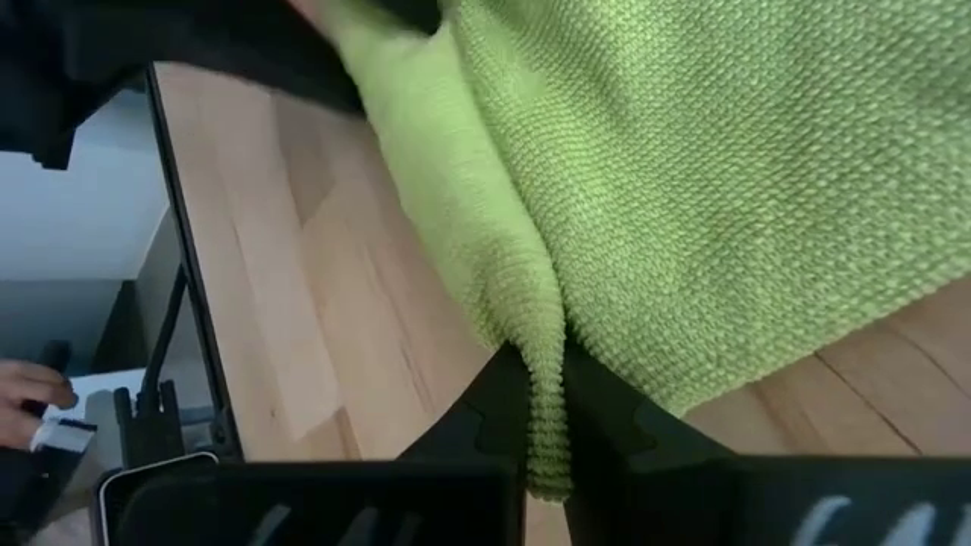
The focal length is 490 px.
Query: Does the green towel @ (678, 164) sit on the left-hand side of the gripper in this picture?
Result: No
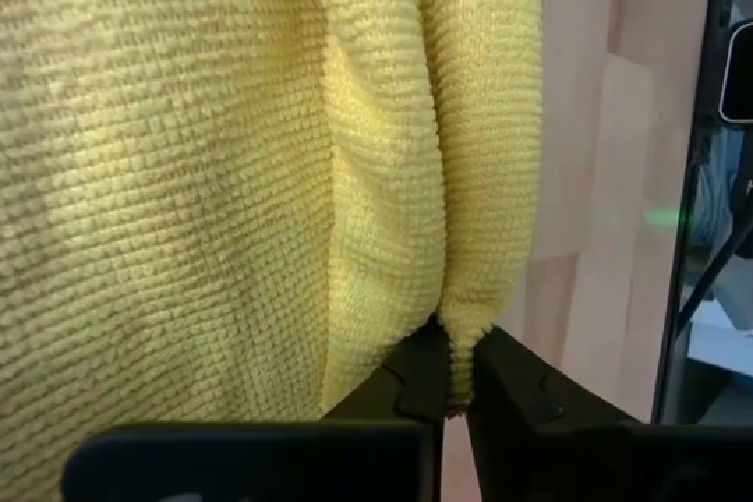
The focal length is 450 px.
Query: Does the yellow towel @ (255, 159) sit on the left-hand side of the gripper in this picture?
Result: Yes
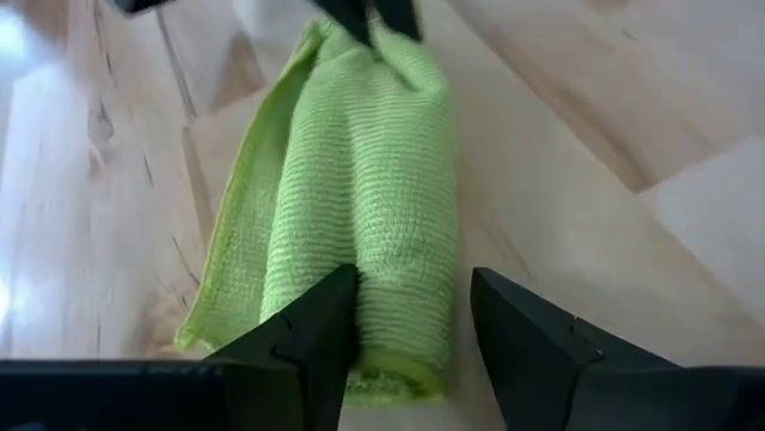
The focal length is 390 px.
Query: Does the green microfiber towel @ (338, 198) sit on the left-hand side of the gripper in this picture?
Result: Yes
